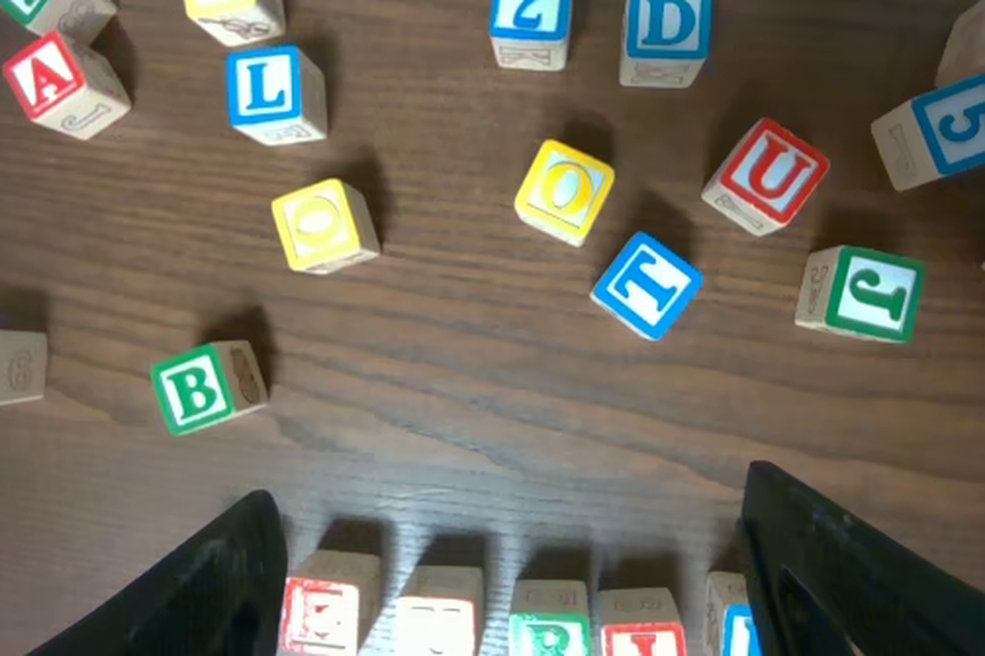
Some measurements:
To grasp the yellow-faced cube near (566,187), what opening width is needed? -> Approximately 30 mm.
